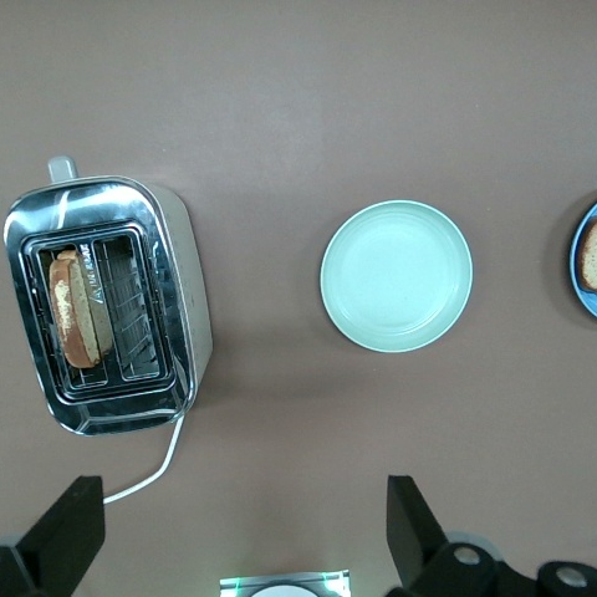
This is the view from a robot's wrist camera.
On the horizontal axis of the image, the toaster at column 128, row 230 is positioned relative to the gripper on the left.
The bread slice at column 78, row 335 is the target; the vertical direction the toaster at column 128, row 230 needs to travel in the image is down.
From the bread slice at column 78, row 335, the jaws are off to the right as seen in the photo.
